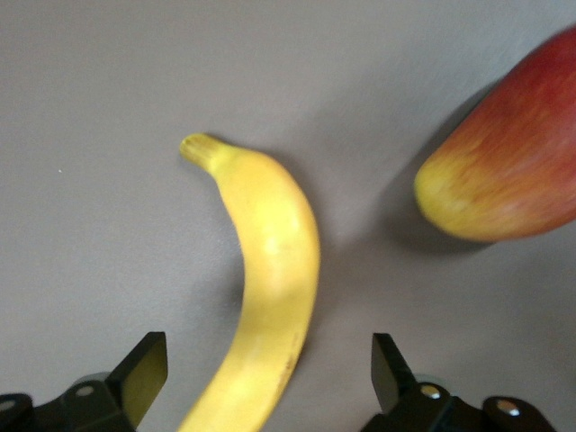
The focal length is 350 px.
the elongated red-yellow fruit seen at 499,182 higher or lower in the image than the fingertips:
higher
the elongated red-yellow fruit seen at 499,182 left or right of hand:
right
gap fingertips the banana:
2.6 inches
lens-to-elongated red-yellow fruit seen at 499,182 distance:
5.3 inches
